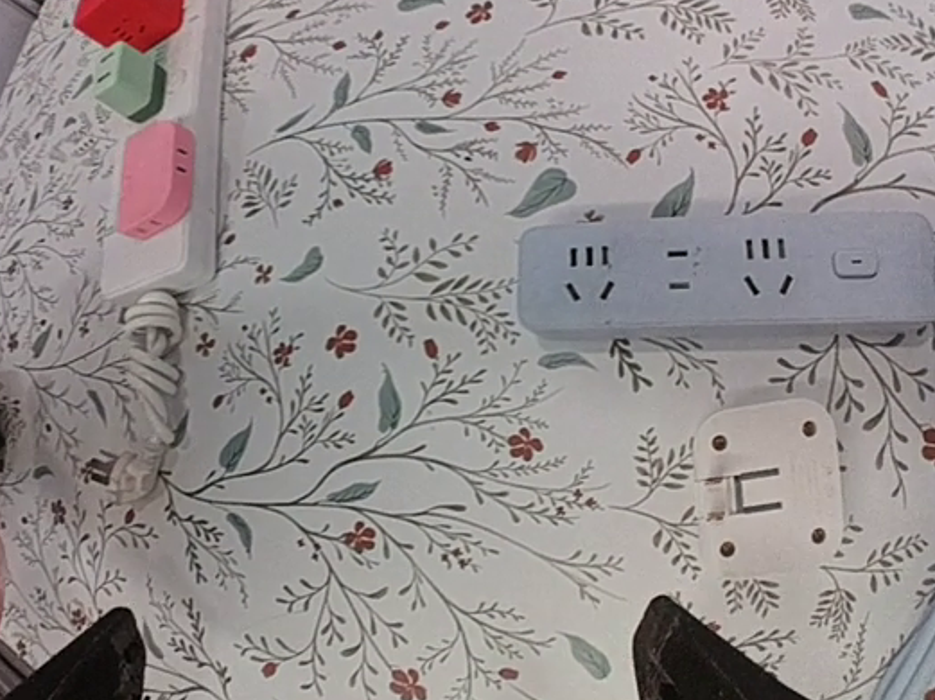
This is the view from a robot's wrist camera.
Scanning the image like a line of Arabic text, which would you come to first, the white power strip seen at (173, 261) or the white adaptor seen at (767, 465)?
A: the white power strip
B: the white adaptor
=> B: the white adaptor
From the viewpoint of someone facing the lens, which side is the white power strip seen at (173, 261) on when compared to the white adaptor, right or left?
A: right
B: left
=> A: right
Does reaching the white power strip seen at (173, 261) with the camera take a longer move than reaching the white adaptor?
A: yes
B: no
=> A: yes
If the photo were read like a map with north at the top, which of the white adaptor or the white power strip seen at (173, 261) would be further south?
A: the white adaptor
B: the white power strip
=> A: the white adaptor
